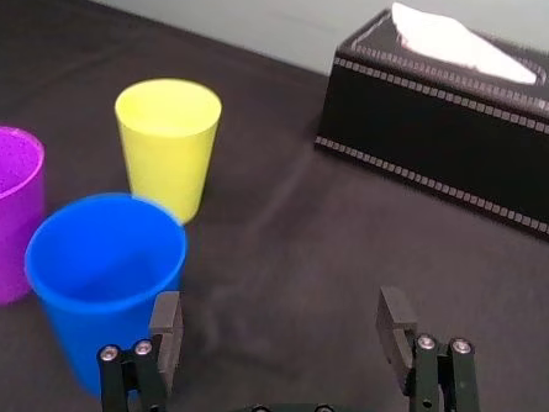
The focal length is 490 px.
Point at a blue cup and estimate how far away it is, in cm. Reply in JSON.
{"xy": [109, 252], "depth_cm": 24.0}
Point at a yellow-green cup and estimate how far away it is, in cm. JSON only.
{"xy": [168, 116], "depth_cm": 33.3}
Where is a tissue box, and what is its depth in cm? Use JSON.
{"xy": [542, 156], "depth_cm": 32.6}
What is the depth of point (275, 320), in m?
0.277
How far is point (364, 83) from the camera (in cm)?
36.8
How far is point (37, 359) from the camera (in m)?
0.242
